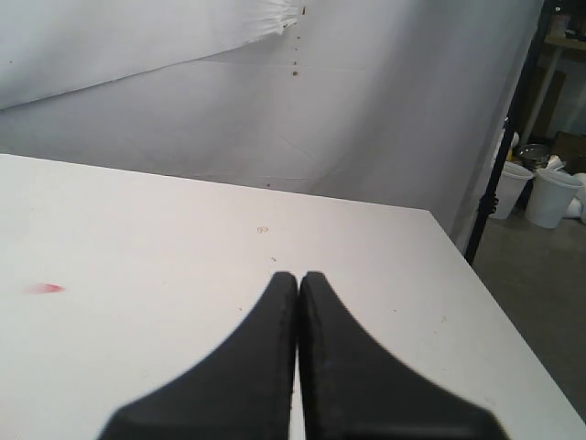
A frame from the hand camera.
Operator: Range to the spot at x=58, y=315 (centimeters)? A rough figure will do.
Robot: Roughly 39 cm
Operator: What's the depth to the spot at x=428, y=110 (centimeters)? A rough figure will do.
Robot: Roughly 98 cm
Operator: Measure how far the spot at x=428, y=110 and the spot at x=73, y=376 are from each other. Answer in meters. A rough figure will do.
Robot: Roughly 0.85 m
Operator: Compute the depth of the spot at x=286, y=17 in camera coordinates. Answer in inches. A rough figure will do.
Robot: Roughly 34 in
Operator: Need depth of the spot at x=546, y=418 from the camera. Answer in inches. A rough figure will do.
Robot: Roughly 15 in
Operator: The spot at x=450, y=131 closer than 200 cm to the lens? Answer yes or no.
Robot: Yes
